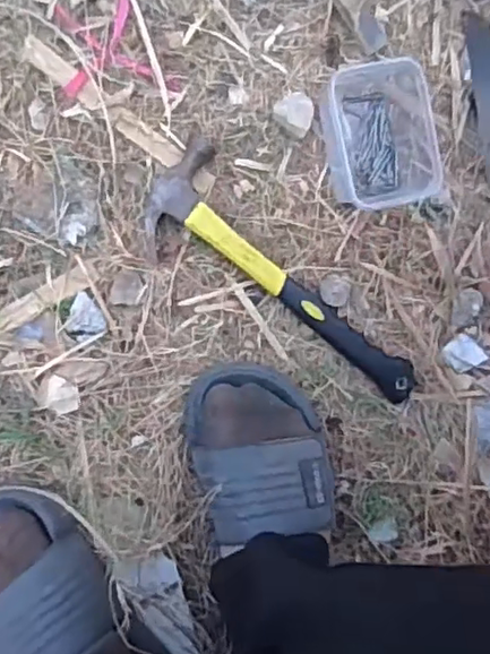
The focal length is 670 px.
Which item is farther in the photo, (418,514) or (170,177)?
(418,514)

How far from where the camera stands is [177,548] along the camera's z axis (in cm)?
54.6

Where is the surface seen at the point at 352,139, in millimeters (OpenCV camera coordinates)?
(86, -151, 537)

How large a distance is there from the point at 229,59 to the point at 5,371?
0.299 metres

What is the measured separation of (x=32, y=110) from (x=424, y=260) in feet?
1.108

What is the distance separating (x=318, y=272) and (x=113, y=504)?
0.801 feet

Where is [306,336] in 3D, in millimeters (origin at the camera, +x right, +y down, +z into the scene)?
(50, 8, 555)

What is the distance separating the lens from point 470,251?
0.575 metres

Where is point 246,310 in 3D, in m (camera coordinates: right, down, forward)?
(0.001, -0.014, 0.541)

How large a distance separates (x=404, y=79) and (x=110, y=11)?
23.9 centimetres

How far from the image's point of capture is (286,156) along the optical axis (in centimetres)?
53.2

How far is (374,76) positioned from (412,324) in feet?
0.680

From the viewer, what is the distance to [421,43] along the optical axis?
0.545m

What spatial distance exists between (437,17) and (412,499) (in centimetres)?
40.0

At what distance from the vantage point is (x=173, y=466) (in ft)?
1.768

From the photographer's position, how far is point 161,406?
1.756 ft

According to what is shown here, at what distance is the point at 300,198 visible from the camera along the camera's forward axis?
0.537m

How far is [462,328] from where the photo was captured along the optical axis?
1.910 ft

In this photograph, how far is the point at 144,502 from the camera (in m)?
0.523

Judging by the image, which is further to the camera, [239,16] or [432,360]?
[432,360]
